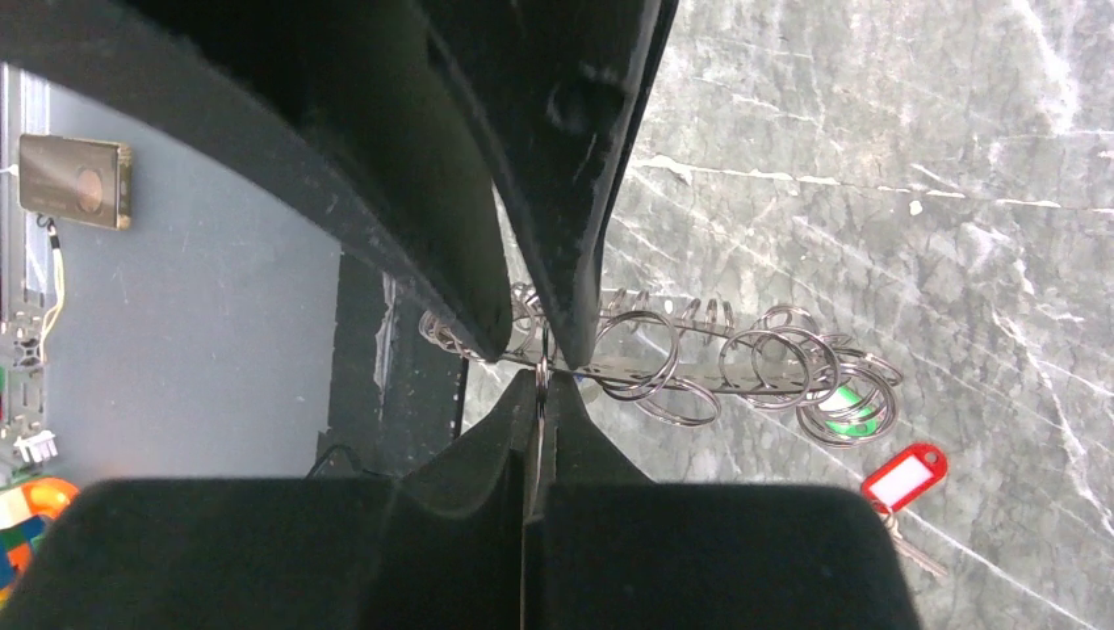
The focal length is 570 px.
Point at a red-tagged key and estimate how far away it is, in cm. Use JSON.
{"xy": [905, 477], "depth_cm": 31.0}
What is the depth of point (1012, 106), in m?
0.282
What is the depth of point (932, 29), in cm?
29.1
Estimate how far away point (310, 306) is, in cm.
45.2
